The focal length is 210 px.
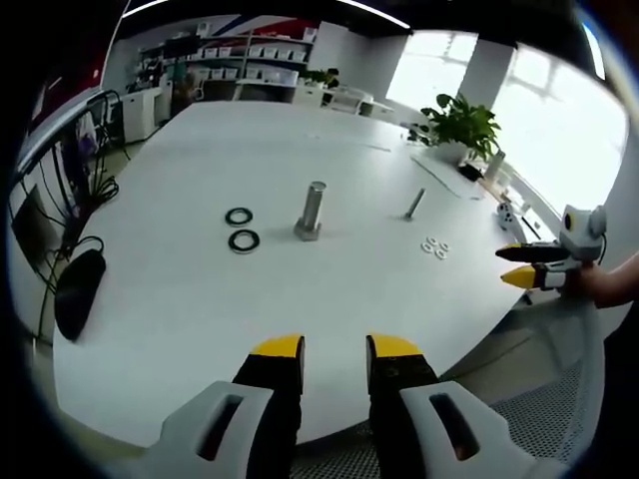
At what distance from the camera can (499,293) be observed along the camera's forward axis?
27.6 cm

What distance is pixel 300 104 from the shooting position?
7.890 ft

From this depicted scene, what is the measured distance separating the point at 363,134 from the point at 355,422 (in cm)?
81.3

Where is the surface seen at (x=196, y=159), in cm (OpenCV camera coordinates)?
(-26.2, -16.2, 32.5)

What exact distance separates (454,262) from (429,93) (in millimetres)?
3913

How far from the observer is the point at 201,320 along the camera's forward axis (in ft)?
0.489

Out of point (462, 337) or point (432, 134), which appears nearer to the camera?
point (462, 337)

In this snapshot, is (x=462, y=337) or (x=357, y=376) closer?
(x=357, y=376)

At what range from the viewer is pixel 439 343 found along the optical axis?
0.190 m

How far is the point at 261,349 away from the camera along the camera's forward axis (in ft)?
0.277

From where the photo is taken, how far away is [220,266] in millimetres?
193

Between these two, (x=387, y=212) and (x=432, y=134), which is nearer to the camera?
(x=387, y=212)

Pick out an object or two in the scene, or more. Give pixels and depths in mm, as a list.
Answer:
- thick threaded stud [312, 212]: 231 mm
- thinner stud [415, 204]: 326 mm
- white round table [200, 299]: 162 mm
- potted plant [461, 122]: 721 mm
- paper sheet [449, 175]: 679 mm

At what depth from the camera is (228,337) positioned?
14.7 cm

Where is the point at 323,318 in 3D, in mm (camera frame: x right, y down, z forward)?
(-7, 70, 185)

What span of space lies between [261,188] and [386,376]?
0.301m

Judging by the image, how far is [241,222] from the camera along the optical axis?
24.2 cm

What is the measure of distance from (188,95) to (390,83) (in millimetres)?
3757
